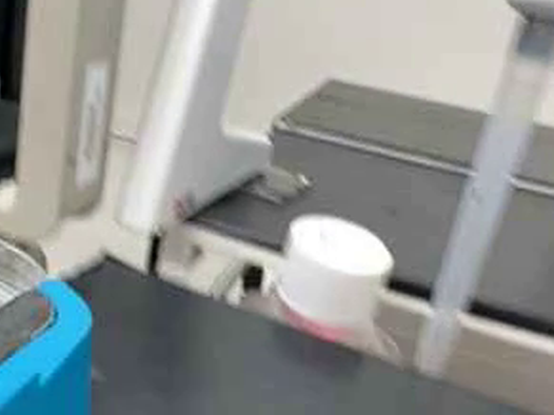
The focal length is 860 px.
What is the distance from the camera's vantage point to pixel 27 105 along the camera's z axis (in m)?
0.325

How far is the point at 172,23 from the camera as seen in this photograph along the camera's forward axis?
1.162ft

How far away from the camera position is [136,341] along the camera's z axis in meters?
0.274

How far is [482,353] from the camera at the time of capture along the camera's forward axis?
38.0 cm

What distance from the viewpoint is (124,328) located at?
28.0 cm

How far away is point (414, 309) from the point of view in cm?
38.0
